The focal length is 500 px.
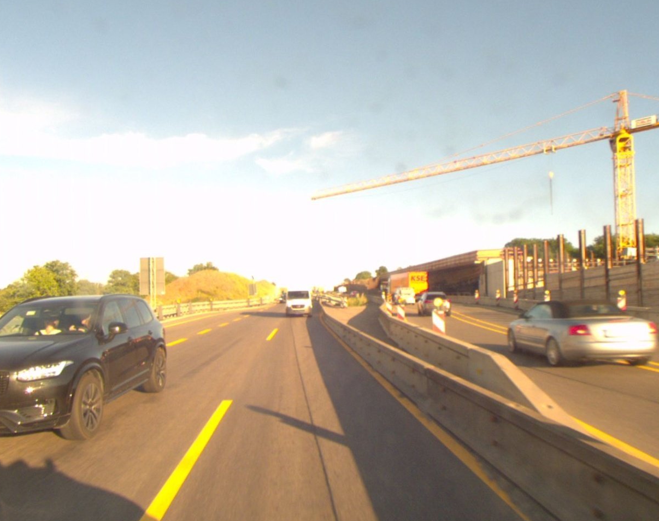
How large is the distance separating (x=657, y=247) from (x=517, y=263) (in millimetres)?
17007

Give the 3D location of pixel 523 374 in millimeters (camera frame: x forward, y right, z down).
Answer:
(10441, 3934, 2393)

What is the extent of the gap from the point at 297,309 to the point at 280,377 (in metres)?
26.8

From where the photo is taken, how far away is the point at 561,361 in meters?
10.1

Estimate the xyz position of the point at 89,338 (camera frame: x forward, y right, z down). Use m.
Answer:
(7.10, -3.62, 1.17)

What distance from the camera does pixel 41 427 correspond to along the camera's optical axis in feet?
16.0

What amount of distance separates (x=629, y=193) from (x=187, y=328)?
7477 cm

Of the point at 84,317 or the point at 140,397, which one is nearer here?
the point at 84,317

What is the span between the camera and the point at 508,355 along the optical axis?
1338cm

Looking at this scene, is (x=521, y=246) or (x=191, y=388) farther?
(x=521, y=246)

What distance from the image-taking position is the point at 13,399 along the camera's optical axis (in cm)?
479

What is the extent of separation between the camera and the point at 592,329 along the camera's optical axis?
30.2 feet

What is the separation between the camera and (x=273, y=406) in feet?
25.4

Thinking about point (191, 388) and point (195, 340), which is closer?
point (191, 388)

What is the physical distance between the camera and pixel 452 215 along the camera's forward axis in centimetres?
1166

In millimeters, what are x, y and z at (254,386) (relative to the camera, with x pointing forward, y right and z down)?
(9532, -1521, 2507)

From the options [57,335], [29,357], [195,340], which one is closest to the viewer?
[29,357]

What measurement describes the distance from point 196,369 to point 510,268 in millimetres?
49028

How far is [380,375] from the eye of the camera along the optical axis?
9.79m

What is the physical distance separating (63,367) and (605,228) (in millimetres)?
39140

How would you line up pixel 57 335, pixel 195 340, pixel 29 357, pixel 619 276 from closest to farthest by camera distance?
pixel 29 357
pixel 57 335
pixel 195 340
pixel 619 276

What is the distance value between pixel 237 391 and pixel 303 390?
48.9 inches

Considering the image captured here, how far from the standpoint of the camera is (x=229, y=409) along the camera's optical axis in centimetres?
756
